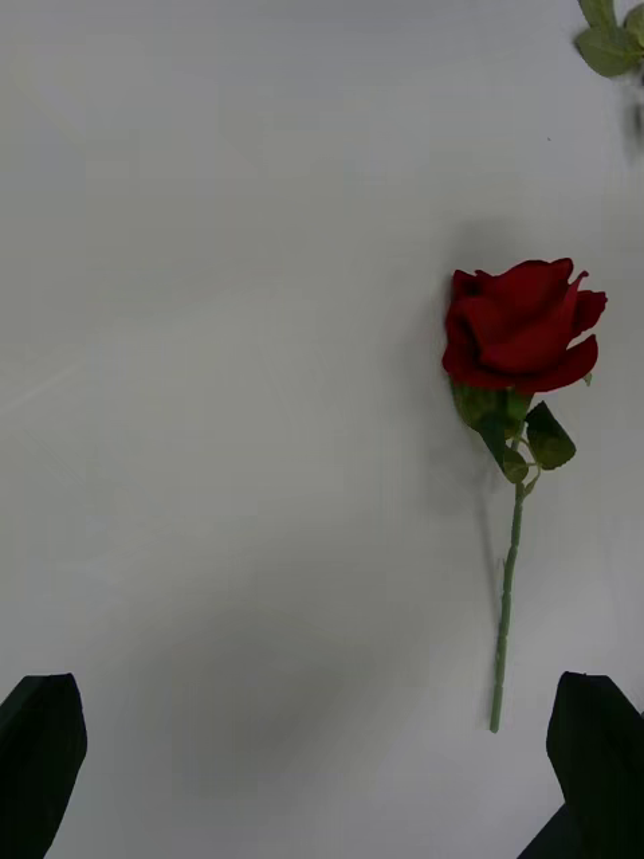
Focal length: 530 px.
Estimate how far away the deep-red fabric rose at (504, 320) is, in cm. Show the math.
Actual span ≈ 7.4 cm
Opposite edges: (448, 313), (582, 331)
Span in pixels = sqrt((582 - 448)^2 + (331 - 313)^2) = 135 px
Depth = focal length * actual span / span in pixels = 530 * 7.4 / 135 = 29.1 cm
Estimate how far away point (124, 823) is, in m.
0.243
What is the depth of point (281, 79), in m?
0.270
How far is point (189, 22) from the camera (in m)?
0.247
